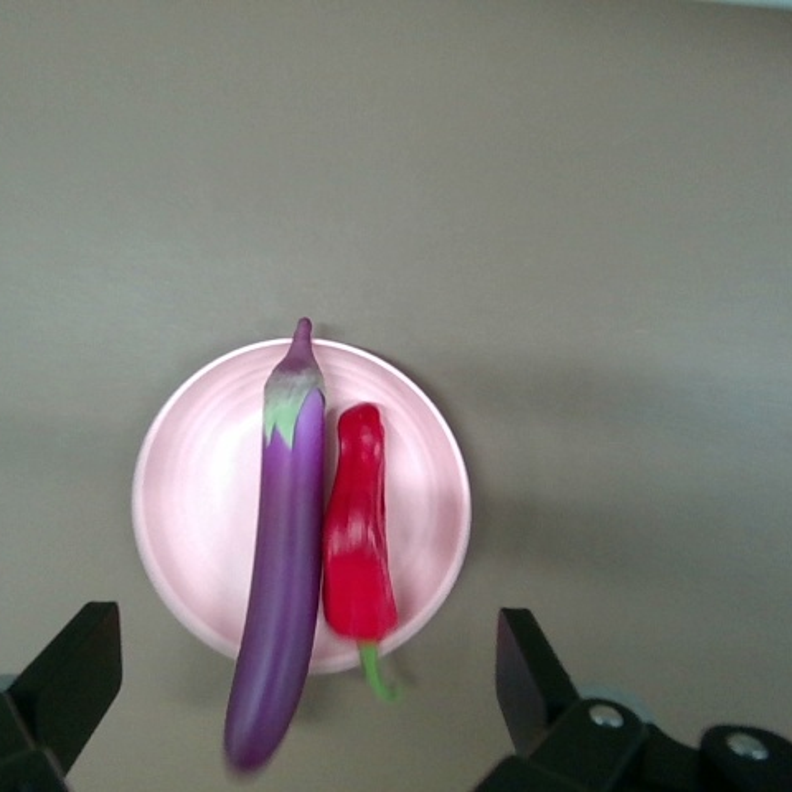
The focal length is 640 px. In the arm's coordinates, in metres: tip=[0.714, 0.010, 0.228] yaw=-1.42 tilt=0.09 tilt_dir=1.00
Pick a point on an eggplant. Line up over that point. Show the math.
Eggplant: pixel (273, 660)
Going straight down, the gripper lands at: (355, 504)
Gap right in the picture ~ -0.045 m
Gap up in the picture ~ -0.080 m
Picture right, in the arm's axes = (cos(yaw), sin(yaw)) = (cos(-1.42), sin(-1.42)) = (0.150, -0.989)
Picture up, in the arm's axes = (-sin(yaw), cos(yaw)) = (0.989, 0.150)
Move = gap right * picture right + gap up * picture up = -0.045 * (0.150, -0.989) + (-0.080) * (0.989, 0.150) = (-0.086, 0.033) m
Goal = tip + move = (0.714, 0.010) + (-0.086, 0.033) = (0.628, 0.043) m
Distance to move = sqrt((-0.086)**2 + 0.033**2) = 0.092 m
Lined up before moving (within 0.02 m)? 0.092 >= 0.02, so no
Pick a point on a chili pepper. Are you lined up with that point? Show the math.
Chili pepper: pixel (362, 614)
Going straight down, the gripper lands at: (355, 504)
Gap right in the picture ~ 0.003 m
Gap up in the picture ~ -0.061 m
Picture right, in the arm's axes = (cos(yaw), sin(yaw)) = (cos(-1.42), sin(-1.42)) = (0.150, -0.989)
Picture up, in the arm's axes = (-sin(yaw), cos(yaw)) = (0.989, 0.150)
Move = gap right * picture right + gap up * picture up = 0.003 * (0.150, -0.989) + (-0.061) * (0.989, 0.150) = (-0.060, -0.012) m
Goal = tip + move = (0.714, 0.010) + (-0.060, -0.012) = (0.654, -0.002) m
Distance to move = sqrt((-0.060)**2 + (-0.012)**2) = 0.061 m
Lined up (within 0.02 m)? 0.061 >= 0.02, so no
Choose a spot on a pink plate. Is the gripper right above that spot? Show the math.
Pink plate: pixel (197, 482)
Going straight down, the gripper lands at: (355, 504)
Gap right in the picture ~ -0.101 m
Gap up in the picture ~ 0.007 m
Picture right, in the arm's axes = (cos(yaw), sin(yaw)) = (cos(-1.42), sin(-1.42)) = (0.150, -0.989)
Picture up, in the arm's axes = (-sin(yaw), cos(yaw)) = (0.989, 0.150)
Move = gap right * picture right + gap up * picture up = -0.101 * (0.150, -0.989) + 0.007 * (0.989, 0.150) = (-0.008, 0.101) m
Goal = tip + move = (0.714, 0.010) + (-0.008, 0.101) = (0.706, 0.111) m
Distance to move = sqrt((-0.008)**2 + 0.101**2) = 0.101 m
Lined up (within 0.02 m)? 0.101 >= 0.02, so no
